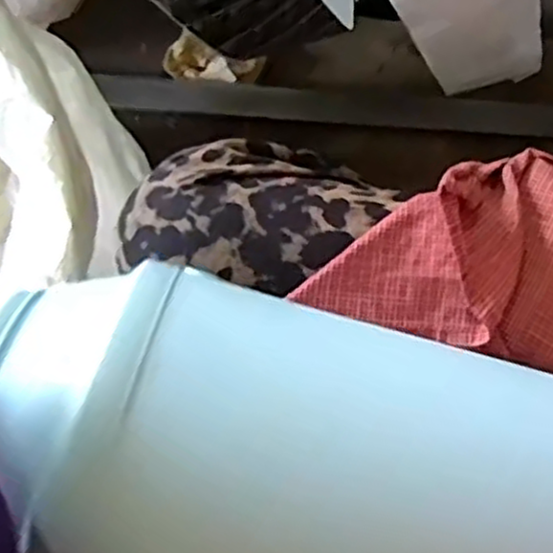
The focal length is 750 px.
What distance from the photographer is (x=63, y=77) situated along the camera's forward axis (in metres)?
0.555

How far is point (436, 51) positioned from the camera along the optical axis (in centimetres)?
52.8

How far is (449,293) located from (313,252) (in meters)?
0.078

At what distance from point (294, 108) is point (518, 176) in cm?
45.9

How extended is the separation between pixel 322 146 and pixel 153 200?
524 millimetres

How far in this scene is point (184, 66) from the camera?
91.6 centimetres

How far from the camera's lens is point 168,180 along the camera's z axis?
44.1 centimetres

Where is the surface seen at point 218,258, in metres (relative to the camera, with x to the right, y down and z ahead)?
(-0.029, -0.011, 0.419)

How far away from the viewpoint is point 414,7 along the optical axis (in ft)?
1.511

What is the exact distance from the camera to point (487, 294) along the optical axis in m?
0.400

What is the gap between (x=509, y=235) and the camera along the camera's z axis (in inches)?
16.28

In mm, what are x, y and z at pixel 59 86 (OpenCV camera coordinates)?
(-150, -136, 548)

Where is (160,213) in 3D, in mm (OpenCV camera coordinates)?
(-61, -36, 427)

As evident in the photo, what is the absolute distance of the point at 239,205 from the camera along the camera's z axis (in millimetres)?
423

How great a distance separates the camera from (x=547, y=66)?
32.63 inches
